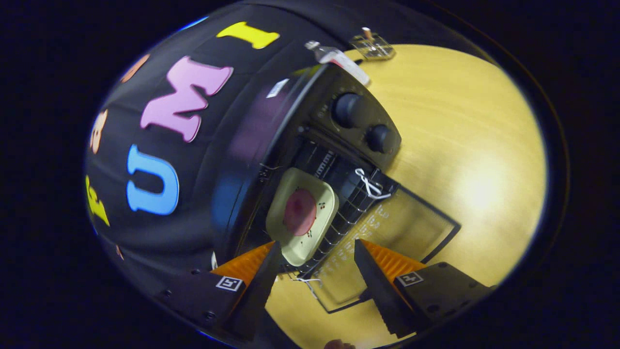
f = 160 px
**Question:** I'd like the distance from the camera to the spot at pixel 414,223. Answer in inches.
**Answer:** Around 7.3 inches.

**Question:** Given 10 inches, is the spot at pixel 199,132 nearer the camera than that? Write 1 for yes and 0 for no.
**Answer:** 0

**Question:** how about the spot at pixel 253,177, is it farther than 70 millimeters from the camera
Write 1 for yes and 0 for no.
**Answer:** 1

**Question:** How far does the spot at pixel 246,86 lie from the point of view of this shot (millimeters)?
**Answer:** Somewhere near 467 millimeters.

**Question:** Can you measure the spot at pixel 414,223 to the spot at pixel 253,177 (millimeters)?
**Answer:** Estimated: 216 millimeters.

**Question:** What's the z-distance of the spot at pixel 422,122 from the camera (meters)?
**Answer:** It's about 0.208 meters away.

